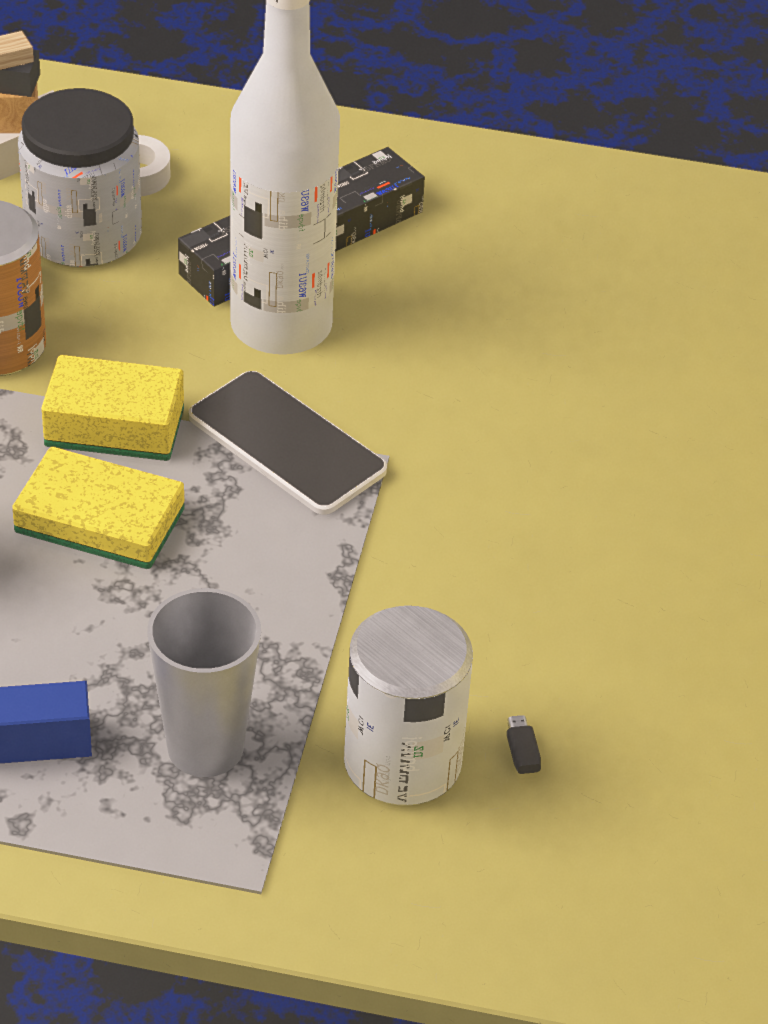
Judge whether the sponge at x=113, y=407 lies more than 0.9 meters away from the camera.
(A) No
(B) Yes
B
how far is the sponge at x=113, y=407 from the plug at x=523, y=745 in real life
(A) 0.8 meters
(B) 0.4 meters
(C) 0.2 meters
B
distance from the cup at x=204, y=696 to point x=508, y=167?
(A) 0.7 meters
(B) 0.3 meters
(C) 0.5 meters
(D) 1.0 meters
A
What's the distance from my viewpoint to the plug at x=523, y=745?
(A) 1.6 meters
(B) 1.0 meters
A
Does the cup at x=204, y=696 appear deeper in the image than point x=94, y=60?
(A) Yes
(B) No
B
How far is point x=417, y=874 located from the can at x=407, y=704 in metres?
0.1 meters.
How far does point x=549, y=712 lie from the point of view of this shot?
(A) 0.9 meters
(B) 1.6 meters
B
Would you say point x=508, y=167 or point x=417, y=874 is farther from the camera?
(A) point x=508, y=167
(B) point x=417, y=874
A
